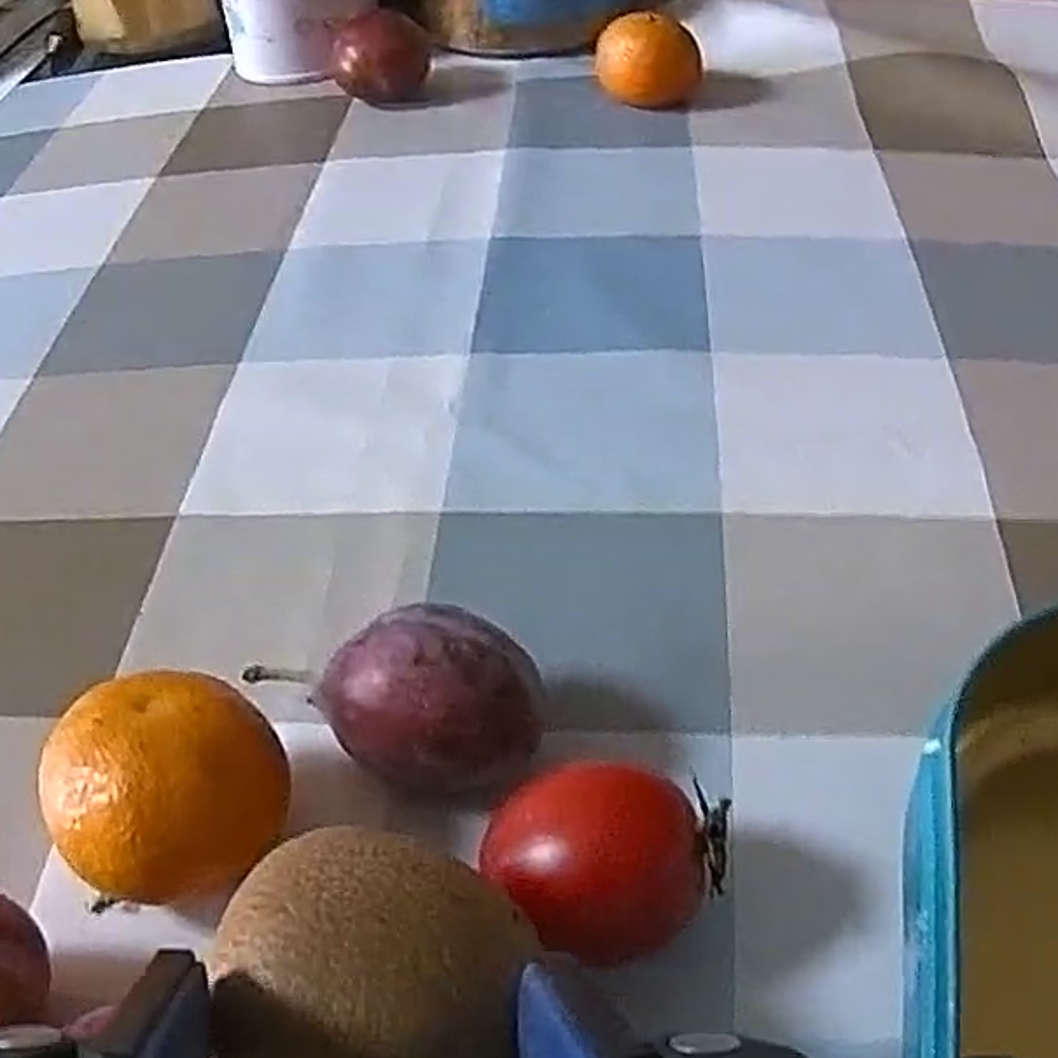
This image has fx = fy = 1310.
Input: Which way along the image's horizontal axis does the mandarin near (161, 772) need to go to meet the tomato near (607, 859)? Reply with left or right. Answer in JSON.
Output: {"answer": "right"}
Input: For grasp planning: is the width of the mandarin less than 0.019 metres? Answer in JSON.
Output: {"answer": false}
